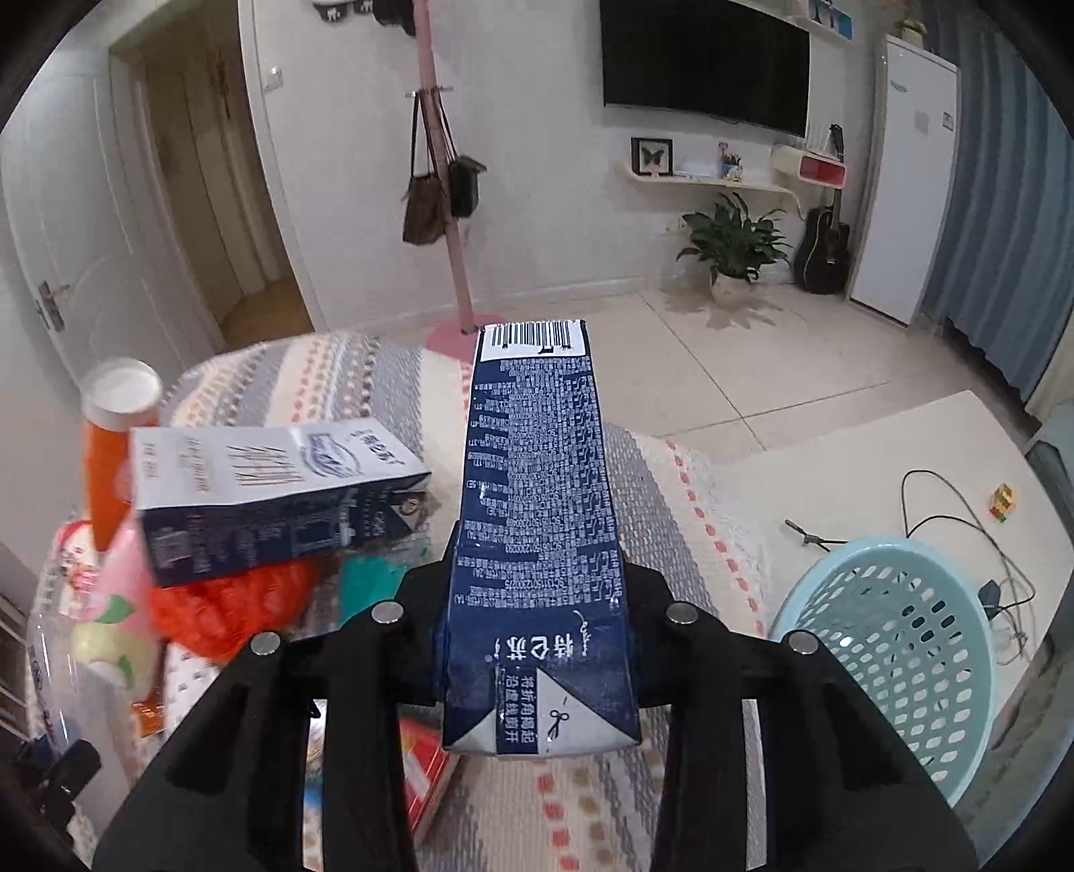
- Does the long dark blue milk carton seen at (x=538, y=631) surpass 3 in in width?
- no
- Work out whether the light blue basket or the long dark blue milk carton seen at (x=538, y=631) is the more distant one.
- the light blue basket
